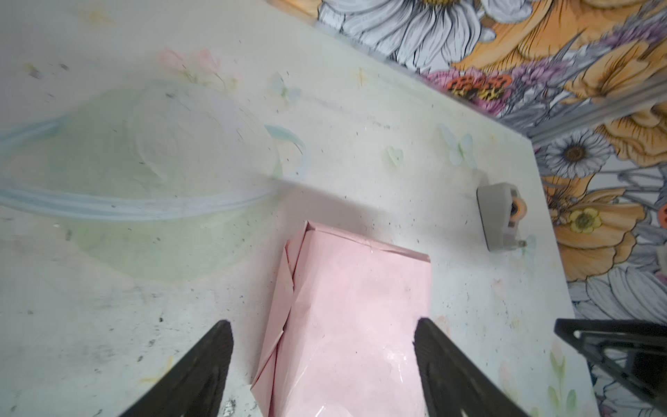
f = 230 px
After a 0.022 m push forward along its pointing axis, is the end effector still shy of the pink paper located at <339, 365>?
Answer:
Yes
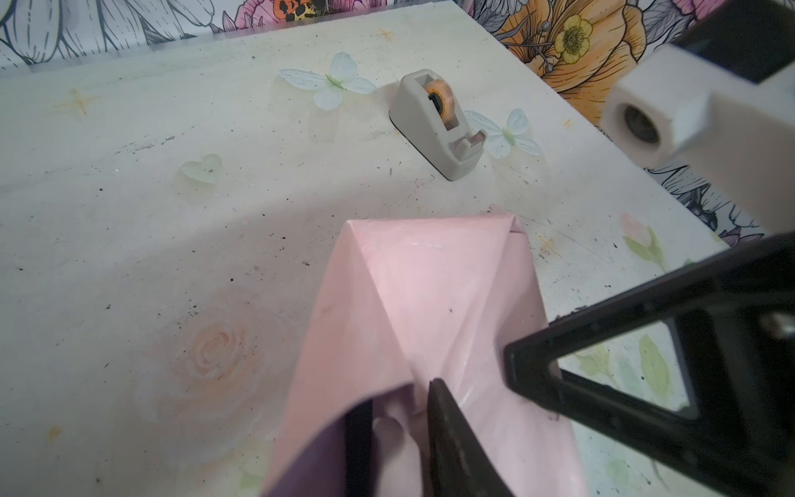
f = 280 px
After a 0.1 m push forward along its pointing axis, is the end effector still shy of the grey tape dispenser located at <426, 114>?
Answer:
Yes
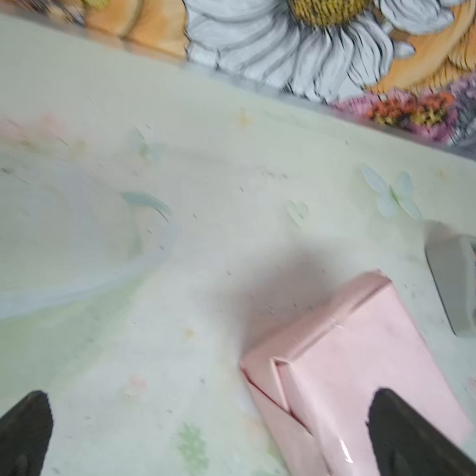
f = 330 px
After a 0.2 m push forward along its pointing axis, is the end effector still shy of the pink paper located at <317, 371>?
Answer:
No
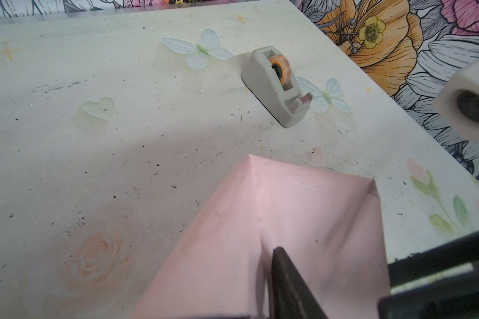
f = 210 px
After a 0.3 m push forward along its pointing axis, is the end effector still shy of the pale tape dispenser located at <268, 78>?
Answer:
No
